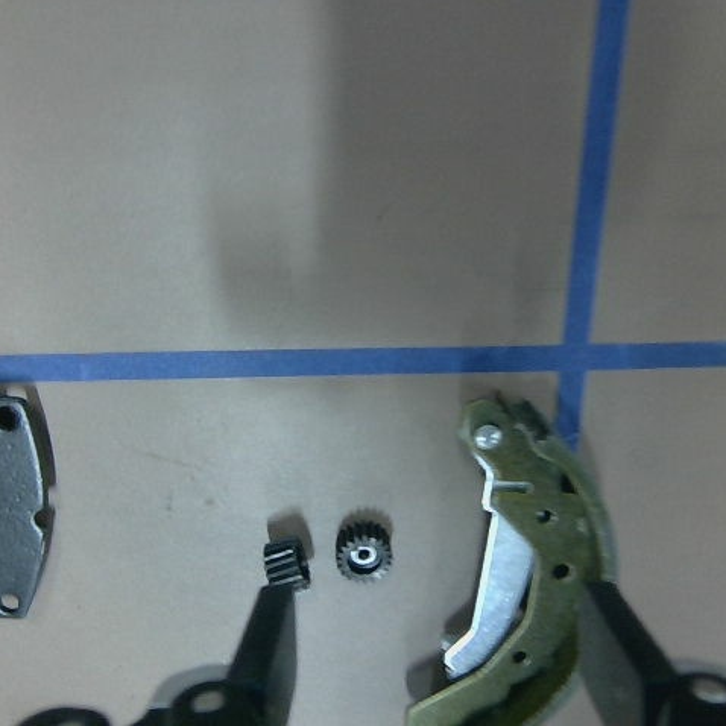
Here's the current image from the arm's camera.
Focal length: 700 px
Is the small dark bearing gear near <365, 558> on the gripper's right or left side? The small dark bearing gear near <365, 558>? left.
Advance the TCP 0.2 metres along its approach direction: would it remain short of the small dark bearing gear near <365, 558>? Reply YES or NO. NO.
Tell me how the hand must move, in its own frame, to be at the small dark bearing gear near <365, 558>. Go 0.019 metres left, 0.027 metres down and 0.101 metres forward.
